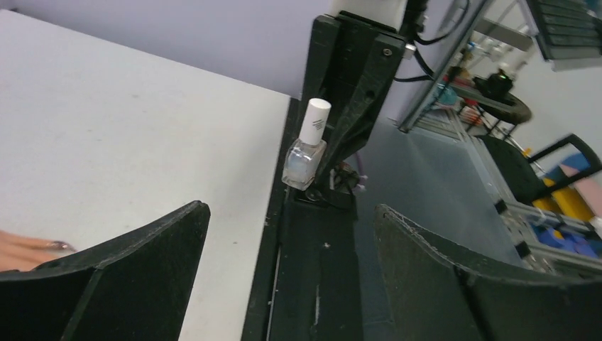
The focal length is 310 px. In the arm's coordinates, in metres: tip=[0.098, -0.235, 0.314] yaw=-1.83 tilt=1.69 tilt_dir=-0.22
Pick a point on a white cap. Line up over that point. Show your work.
White cap: at (319, 106)
Where the gripper would land: below the image
Error right in the image ≈ 0.015 m
Error up in the image ≈ 0.086 m
Image right, in the arm's axes = (cos(yaw), sin(yaw)) = (cos(-1.83), sin(-1.83)) = (-0.256, -0.967)
Image up, in the arm's axes = (-sin(yaw), cos(yaw)) = (0.967, -0.256)
Move = error right × image right + error up × image up = 0.015 × (-0.256, -0.967) + 0.086 × (0.967, -0.256) = (0.079, -0.037) m
New position = tip + move = (0.098, -0.235) + (0.079, -0.037) = (0.177, -0.272) m
Distance to move = √(0.079² + (-0.037)²) = 0.087 m
Lined up before moving (within 0.02 m)? 0.087 ≥ 0.02, so no
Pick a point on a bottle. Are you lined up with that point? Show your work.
Bottle: at (306, 152)
Where the gripper would land: below the image
Error right in the image ≈ 0.018 m
Error up in the image ≈ 0.078 m
Image right, in the arm's axes = (cos(yaw), sin(yaw)) = (cos(-1.83), sin(-1.83)) = (-0.256, -0.967)
Image up, in the arm's axes = (-sin(yaw), cos(yaw)) = (0.967, -0.256)
Move = error right × image right + error up × image up = 0.018 × (-0.256, -0.967) + 0.078 × (0.967, -0.256) = (0.071, -0.037) m
New position = tip + move = (0.098, -0.235) + (0.071, -0.037) = (0.169, -0.272) m
Distance to move = √(0.071² + (-0.037)²) = 0.080 m
Lined up (within 0.02 m)? 0.080 ≥ 0.02, so no
